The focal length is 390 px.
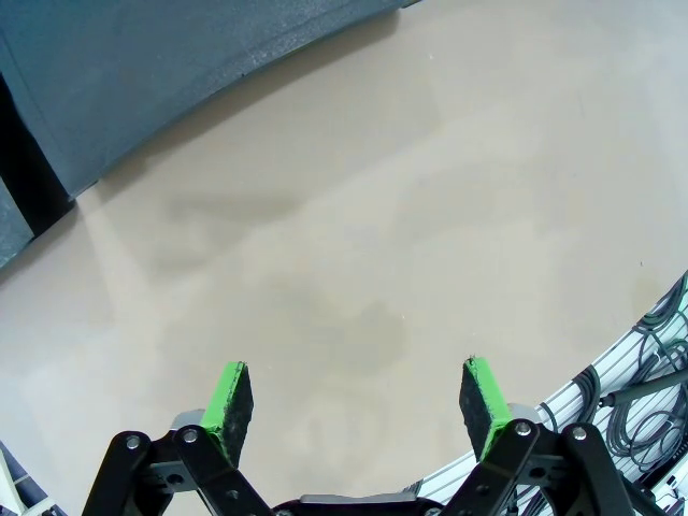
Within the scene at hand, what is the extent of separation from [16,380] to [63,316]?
95 millimetres

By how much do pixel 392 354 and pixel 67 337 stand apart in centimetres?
23.8

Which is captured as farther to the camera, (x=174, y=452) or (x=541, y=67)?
(x=541, y=67)

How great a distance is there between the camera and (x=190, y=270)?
0.232 m

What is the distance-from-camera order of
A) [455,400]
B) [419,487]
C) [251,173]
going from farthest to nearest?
[419,487]
[455,400]
[251,173]

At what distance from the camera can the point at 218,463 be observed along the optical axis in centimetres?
8.1

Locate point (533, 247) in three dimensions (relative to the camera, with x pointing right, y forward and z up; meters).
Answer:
(0.136, 0.254, 0.010)

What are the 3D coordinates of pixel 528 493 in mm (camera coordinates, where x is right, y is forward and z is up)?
(284, 472, -356)

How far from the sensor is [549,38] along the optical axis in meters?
0.226

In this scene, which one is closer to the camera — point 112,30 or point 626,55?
point 112,30

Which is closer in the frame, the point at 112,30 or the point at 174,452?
the point at 174,452

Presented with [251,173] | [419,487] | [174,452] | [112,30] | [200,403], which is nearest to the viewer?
[174,452]

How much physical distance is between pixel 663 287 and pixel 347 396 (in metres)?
0.312

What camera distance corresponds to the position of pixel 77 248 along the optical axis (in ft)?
0.726

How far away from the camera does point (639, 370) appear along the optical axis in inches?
18.46

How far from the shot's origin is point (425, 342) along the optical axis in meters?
0.258

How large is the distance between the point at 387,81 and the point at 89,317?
0.839 feet

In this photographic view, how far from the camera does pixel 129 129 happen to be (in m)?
0.156

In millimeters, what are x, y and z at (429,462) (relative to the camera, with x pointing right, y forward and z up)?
(70, 280, -163)

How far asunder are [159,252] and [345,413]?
0.168 m

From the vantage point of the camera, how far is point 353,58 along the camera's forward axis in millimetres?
218

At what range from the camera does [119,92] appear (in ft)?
0.487

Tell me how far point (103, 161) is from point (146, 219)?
69mm
